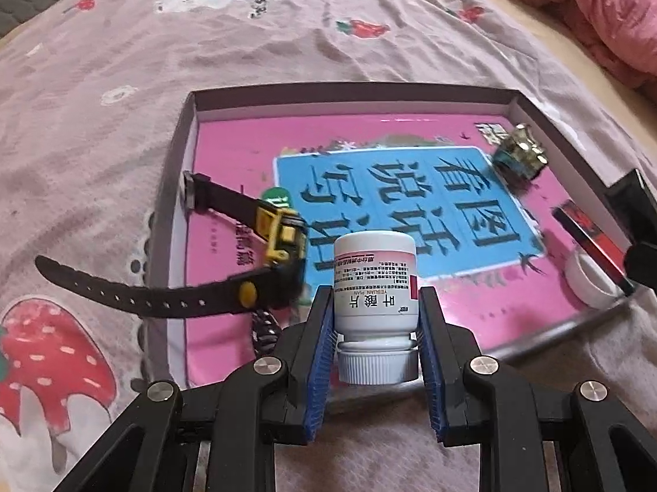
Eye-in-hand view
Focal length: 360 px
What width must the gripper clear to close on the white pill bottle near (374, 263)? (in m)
Something like 0.025 metres.

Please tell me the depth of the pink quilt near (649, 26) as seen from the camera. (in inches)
Roughly 18.9 inches from the viewpoint.

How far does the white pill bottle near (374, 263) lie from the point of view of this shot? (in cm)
Around 10.5 centimetres.

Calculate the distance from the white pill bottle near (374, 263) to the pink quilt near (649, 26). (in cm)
About 73.3 centimetres apart.

